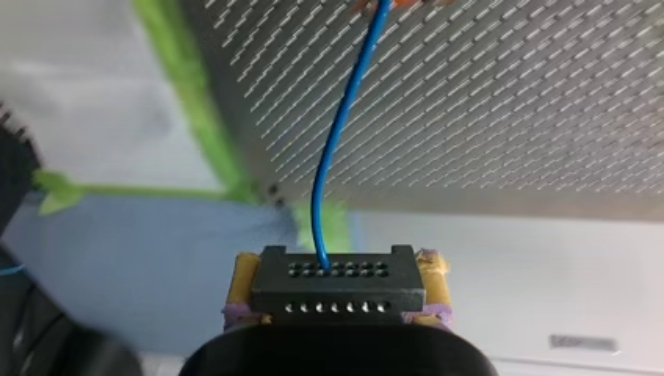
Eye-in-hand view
<question>Is the point at (61, 348) less than 77 inches from the camera?
(A) No
(B) Yes</question>
<answer>B</answer>
<question>Find the depth of the point at (63, 323).
(A) 69 inches
(B) 37 inches
(C) 19 inches</question>
<answer>B</answer>
<question>Judging from the image, how far is the point at (522, 97) from the point at (124, 238)?
(A) 125 inches
(B) 25 inches
(C) 43 inches
(D) 73 inches</question>
<answer>B</answer>
<question>Check if the point at (113, 210) is closer to camera than the point at (522, 97).
(A) Yes
(B) No</question>
<answer>B</answer>
